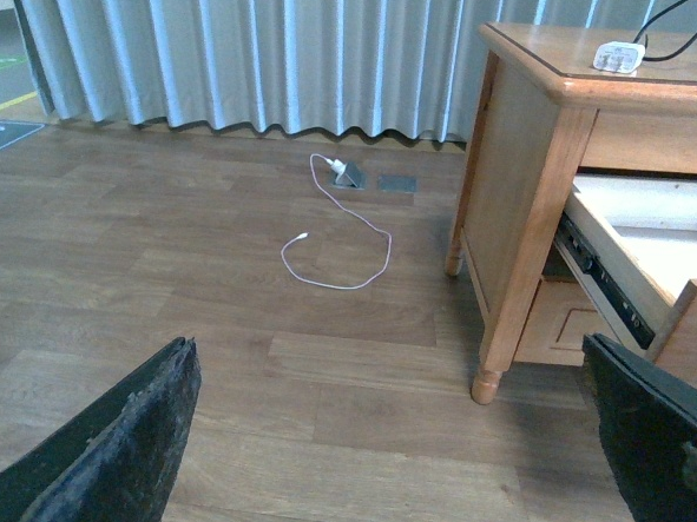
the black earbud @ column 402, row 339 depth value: No black earbud in view.
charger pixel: column 619, row 54
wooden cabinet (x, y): column 526, row 162
